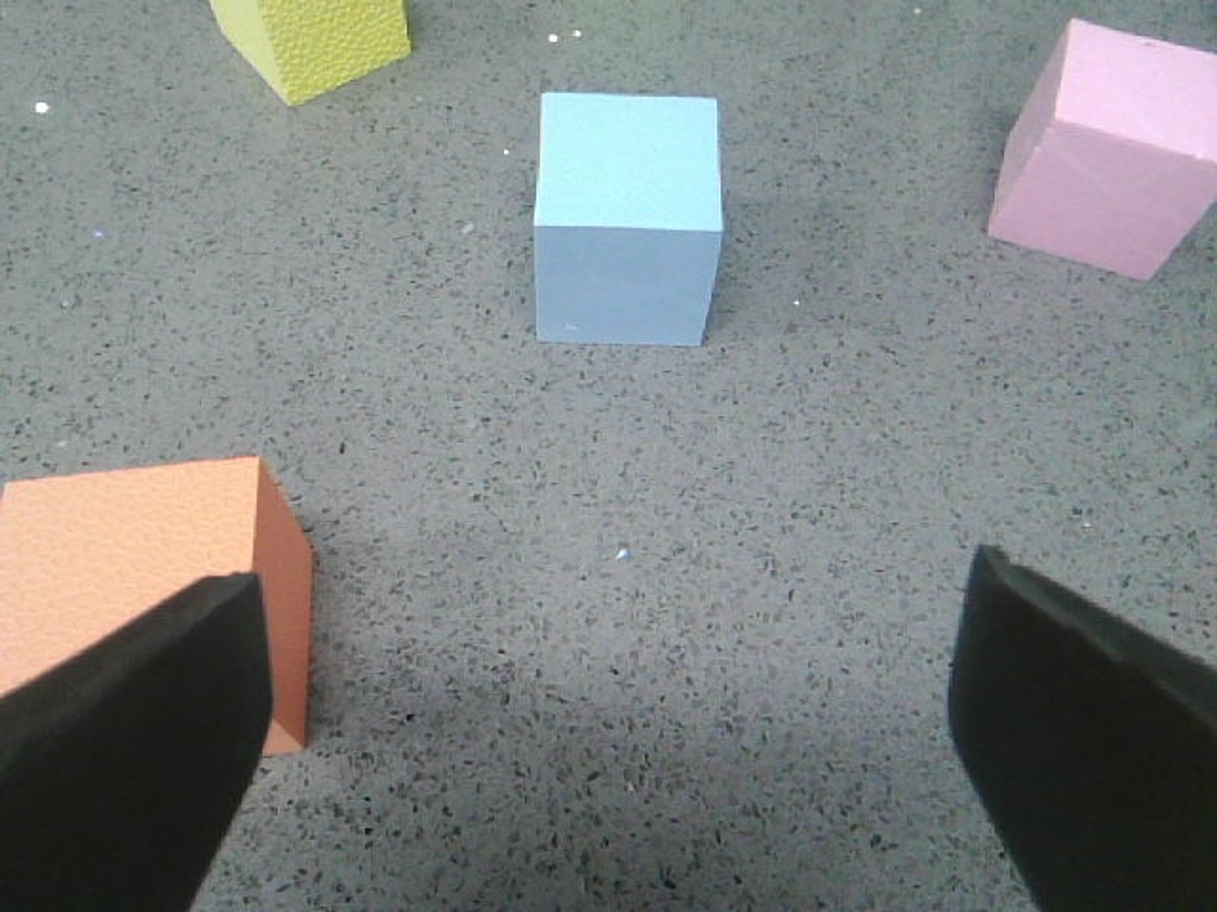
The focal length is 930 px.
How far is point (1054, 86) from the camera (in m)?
0.335
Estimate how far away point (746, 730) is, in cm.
26.5
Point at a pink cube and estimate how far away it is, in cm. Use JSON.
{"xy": [1109, 170], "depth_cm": 32.7}
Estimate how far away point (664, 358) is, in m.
0.333
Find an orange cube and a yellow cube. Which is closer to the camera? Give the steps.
Orange cube: at (99, 546), depth ≈ 22.1 cm
Yellow cube: at (310, 46), depth ≈ 37.8 cm
Compare the depths: 22.1 < 37.8
Closer to the camera: orange cube
